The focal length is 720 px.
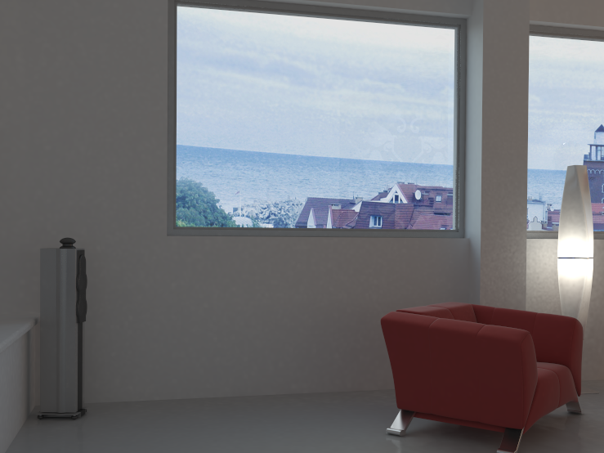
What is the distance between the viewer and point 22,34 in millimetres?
5145

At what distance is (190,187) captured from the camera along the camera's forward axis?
550 cm

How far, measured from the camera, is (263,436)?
14.2 feet

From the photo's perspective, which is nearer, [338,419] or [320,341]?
[338,419]

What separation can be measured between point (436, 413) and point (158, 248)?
7.61ft

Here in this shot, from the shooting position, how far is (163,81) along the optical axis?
17.5ft

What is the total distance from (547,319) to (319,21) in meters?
2.84

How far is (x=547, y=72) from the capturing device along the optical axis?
6.15 m

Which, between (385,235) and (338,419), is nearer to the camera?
(338,419)

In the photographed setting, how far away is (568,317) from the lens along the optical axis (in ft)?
15.6

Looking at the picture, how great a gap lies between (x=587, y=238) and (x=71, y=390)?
390cm

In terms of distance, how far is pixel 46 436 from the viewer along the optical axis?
4.34m

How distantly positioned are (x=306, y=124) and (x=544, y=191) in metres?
2.14

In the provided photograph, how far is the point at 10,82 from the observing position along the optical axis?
16.8 feet

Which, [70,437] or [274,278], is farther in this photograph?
[274,278]

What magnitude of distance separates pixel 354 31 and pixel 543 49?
66.0 inches

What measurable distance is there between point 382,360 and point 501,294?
1.08 m

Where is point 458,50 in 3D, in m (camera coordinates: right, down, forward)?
(1.28, -1.45, 5.96)

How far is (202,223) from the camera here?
5.51 m

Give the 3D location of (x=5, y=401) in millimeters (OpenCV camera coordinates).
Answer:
(-1633, 962, 4021)

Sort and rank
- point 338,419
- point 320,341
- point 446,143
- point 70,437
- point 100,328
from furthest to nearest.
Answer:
point 446,143
point 320,341
point 100,328
point 338,419
point 70,437

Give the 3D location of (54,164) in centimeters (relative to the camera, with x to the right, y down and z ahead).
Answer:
(-174, -43, 518)

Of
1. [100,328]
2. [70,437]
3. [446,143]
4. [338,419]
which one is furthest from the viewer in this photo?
[446,143]
